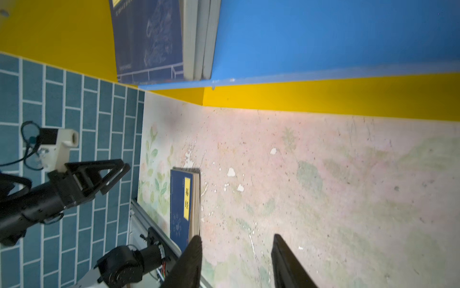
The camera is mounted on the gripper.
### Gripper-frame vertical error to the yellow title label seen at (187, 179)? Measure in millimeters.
down 149 millimetres

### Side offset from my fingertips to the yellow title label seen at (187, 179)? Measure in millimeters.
left 108 millimetres

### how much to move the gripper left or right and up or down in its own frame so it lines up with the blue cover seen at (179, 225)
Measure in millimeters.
left 136 millimetres, then down 263 millimetres

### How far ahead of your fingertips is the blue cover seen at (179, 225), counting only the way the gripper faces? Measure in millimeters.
~233 millimetres

